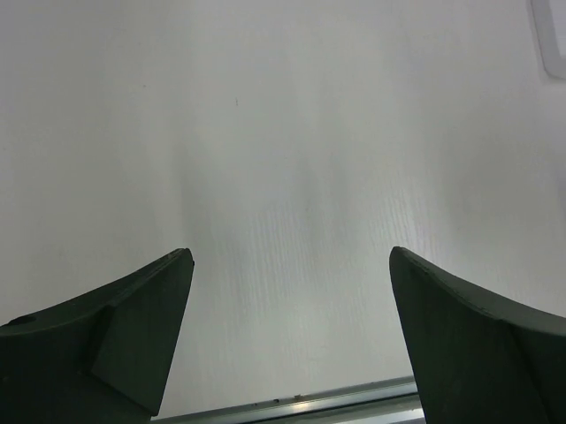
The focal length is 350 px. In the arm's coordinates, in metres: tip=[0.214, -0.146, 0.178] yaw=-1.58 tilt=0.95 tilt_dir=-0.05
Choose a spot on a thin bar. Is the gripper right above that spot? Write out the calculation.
Thin bar: pixel (398, 388)
Going straight down, the gripper lands at: (281, 247)
Gap right in the image: about 0.108 m
Gap up in the image: about -0.129 m
Image right, in the arm's axes = (cos(yaw), sin(yaw)) = (cos(-1.58), sin(-1.58)) = (-0.009, -1.000)
Image up, in the arm's axes = (-sin(yaw), cos(yaw)) = (1.000, -0.009)
Move = gap right * image right + gap up * image up = 0.108 * (-0.009, -1.000) + (-0.129) * (1.000, -0.009) = (-0.130, -0.107) m
New position = tip + move = (0.214, -0.146) + (-0.130, -0.107) = (0.084, -0.253) m
Distance to move = sqrt((-0.130)^2 + (-0.107)^2) = 0.168 m
Lined up (within 0.02 m)? 0.168 >= 0.02, so no
